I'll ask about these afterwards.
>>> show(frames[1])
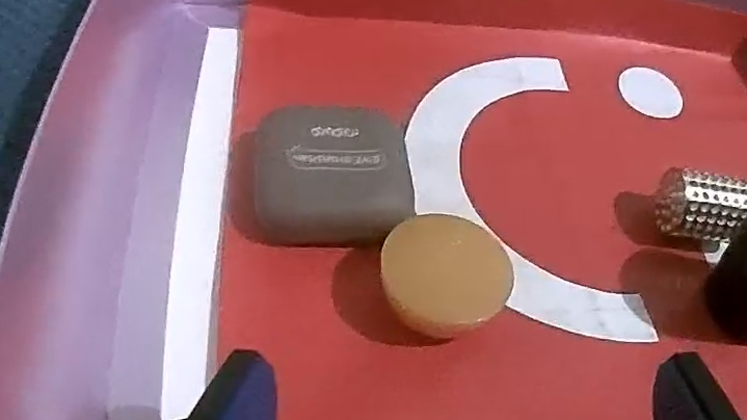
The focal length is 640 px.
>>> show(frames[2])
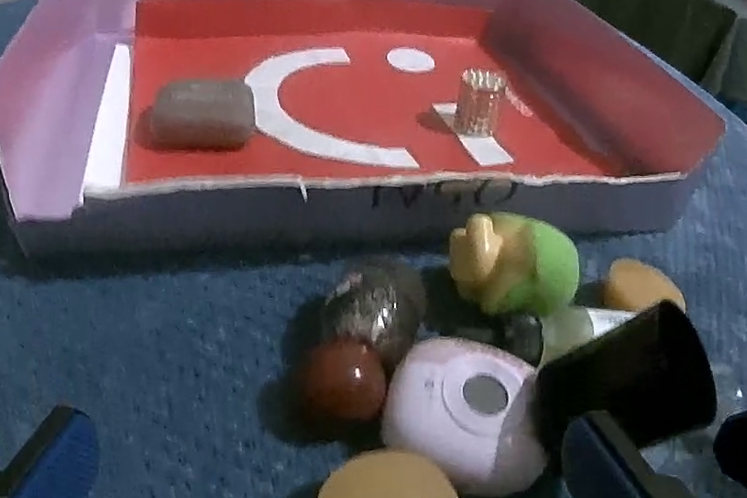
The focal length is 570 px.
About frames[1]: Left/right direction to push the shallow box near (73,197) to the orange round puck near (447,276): right.
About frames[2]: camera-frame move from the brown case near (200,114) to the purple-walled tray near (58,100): 3.0 inches left, 0.5 inches up and 0.2 inches forward
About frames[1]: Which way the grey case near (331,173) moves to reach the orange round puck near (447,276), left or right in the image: right.
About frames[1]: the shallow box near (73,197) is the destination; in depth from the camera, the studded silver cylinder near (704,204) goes closer
